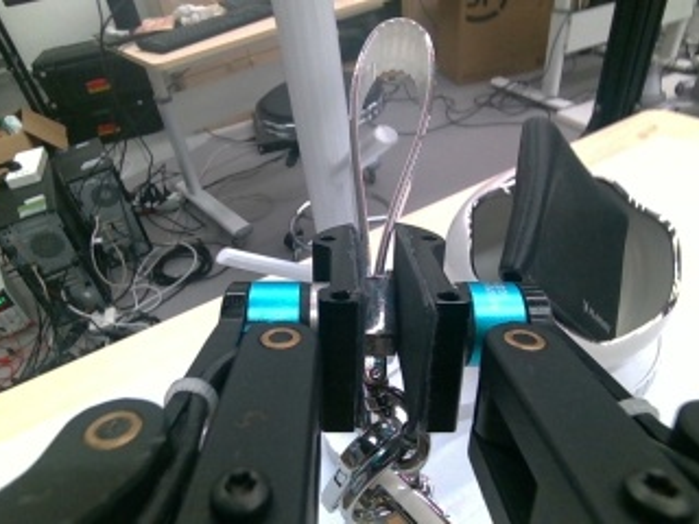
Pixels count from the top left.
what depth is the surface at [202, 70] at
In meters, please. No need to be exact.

1.6

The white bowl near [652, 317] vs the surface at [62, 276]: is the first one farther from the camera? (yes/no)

no

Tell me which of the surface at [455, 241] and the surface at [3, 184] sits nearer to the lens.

surface at [455, 241]

